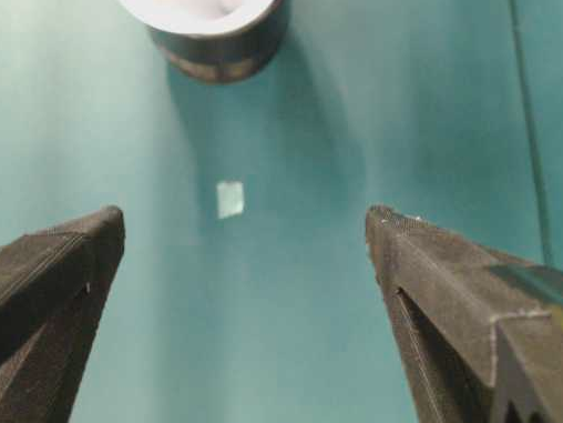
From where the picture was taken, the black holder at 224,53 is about 0.311 meters away.
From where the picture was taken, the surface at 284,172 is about 0.344 meters away.
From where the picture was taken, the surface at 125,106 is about 0.351 meters away.
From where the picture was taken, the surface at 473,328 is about 0.076 meters away.
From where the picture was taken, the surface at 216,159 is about 0.345 meters away.
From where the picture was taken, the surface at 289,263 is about 0.335 meters away.
